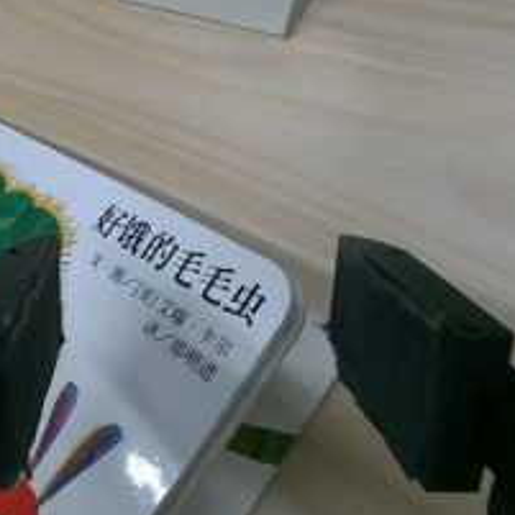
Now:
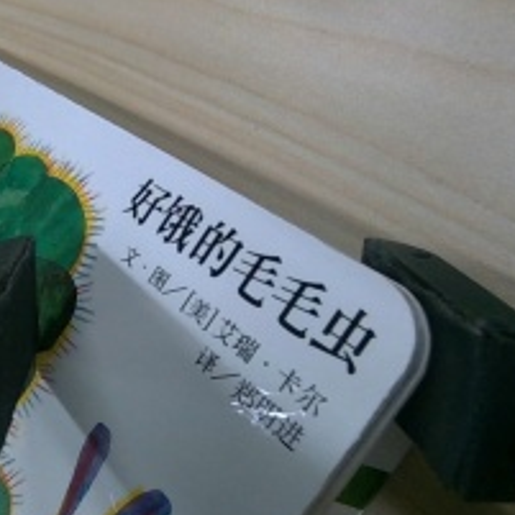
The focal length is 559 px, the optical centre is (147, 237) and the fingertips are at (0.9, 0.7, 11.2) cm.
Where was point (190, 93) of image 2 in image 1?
[158, 139]
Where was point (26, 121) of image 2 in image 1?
[16, 165]
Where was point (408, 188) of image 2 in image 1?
[323, 203]
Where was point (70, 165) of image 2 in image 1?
[51, 197]
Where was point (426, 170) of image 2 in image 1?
[335, 190]
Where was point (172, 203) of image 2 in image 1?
[129, 220]
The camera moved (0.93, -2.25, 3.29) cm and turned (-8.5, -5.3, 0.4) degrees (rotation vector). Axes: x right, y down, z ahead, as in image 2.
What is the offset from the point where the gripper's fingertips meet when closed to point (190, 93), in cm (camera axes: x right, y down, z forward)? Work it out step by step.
Same point in image 1: (158, 139)
Lens distortion: small
Corrected for the turn = (158, 139) rotated by (8.5, 5.3, -0.4) degrees = (210, 49)
Shift in y = 49 - 93 = -44 px
Pixels from centre = 49 - 237 = -188 px
Depth = (focal length * move down - pixels from centre * move ahead) / shift = (559 * (-2.25) - (-188) * 3.29) / (-44) = (-1257.75 - (-618.52)) / (-44) = -639.23 / (-44) = 14.5 cm
Right of the camera = (x - centre x) * depth / focal length = (190 - 147) * 14.5 / 559 = 1.1 cm
Down from the camera = (y - centre y) * depth / focal length = (93 - 237) * 14.5 / 559 = -3.7 cm
From the fingertips = (right, down, depth) - fingertips = (1.1, -3.7, 14.5) - (0.9, 0.7, 11.2) = (0.2, -4.4, 3.3) cm
Between the fingers? no
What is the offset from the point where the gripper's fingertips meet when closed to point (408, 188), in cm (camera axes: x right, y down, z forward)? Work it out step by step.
Same point in image 1: (323, 203)
Lens distortion: small
Corrected for the turn = (323, 203) rotated by (8.5, 5.3, -0.4) degrees = (386, 114)
Shift in y = 114 - 188 = -74 px
Pixels from centre = 114 - 237 = -123 px
Depth = (focal length * move down - pixels from centre * move ahead) / shift = (559 * (-2.25) - (-123) * 3.29) / (-74) = (-1257.75 - (-404.67)) / (-74) = -853.08 / (-74) = 11.5 cm
Right of the camera = (x - centre x) * depth / focal length = (408 - 147) * 11.5 / 559 = 5.4 cm
Down from the camera = (y - centre y) * depth / focal length = (188 - 237) * 11.5 / 559 = -1.0 cm
From the fingertips = (right, down, depth) - fingertips = (5.4, -1.0, 11.5) - (0.9, 0.7, 11.2) = (4.5, -1.7, 0.3) cm
Between the fingers? maybe
